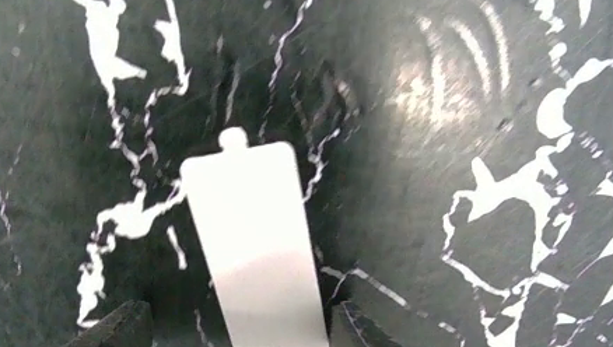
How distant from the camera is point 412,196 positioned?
0.448 ft

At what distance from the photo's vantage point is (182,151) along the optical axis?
0.129 meters

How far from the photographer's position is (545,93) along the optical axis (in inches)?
5.03

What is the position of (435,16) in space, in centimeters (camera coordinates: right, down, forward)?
(2.4, -2.9, 12.0)

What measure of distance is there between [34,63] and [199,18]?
0.112ft

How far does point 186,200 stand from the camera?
5.27 inches

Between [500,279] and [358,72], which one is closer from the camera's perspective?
[358,72]

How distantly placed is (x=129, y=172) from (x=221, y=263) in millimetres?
29

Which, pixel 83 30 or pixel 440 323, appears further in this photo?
pixel 440 323

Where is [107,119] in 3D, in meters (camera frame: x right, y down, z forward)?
(-0.041, -0.011, 0.125)

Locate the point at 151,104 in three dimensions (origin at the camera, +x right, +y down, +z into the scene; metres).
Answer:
(-0.032, -0.014, 0.124)

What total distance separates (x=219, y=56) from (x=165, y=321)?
6.8cm

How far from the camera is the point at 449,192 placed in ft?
0.448

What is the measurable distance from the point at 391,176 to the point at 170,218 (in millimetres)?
50

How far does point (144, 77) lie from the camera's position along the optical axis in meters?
0.122

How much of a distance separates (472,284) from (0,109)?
4.46 inches

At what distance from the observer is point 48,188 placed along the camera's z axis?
0.429 feet

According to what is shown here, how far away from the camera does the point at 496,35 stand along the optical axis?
0.122 metres

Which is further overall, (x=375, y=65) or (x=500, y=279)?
(x=500, y=279)

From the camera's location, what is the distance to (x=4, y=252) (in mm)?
137

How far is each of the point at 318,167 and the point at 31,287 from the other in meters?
0.076
